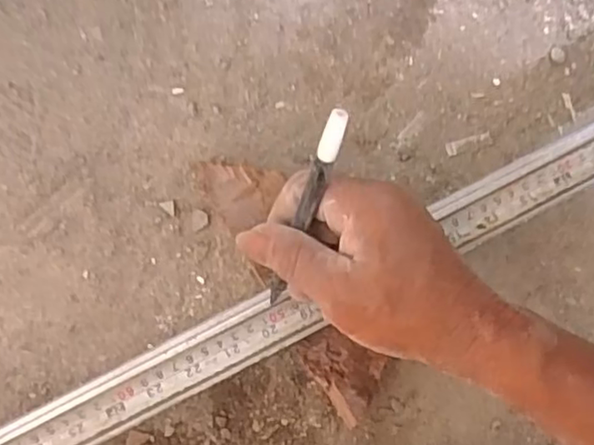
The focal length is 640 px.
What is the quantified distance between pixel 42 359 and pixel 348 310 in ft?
0.75

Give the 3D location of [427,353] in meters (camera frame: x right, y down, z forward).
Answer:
(0.063, 0.064, 0.297)

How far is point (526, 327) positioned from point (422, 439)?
181 mm

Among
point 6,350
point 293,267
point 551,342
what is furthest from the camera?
point 6,350

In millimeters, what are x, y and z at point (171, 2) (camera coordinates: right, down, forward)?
(-81, -138, 459)

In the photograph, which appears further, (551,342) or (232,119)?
(232,119)

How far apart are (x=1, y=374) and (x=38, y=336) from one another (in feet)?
0.11

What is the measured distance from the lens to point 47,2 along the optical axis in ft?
1.48

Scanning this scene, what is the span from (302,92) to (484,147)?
0.14 meters

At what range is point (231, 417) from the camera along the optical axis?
16.65 inches

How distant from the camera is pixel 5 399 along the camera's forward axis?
16.13 inches

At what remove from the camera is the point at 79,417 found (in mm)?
364

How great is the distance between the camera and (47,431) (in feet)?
1.19

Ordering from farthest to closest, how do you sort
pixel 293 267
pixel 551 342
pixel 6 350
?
pixel 6 350, pixel 293 267, pixel 551 342

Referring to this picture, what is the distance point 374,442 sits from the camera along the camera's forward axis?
0.43m

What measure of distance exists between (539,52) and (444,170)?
11.4 centimetres

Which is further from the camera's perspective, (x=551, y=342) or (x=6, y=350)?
(x=6, y=350)

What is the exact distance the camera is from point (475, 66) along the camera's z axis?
476 mm

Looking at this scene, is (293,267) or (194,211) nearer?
(293,267)

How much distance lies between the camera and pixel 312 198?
0.31 metres

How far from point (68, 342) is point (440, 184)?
0.28m

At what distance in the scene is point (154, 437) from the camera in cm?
41.8

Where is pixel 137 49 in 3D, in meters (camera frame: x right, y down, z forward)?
(-0.102, -0.107, 0.451)
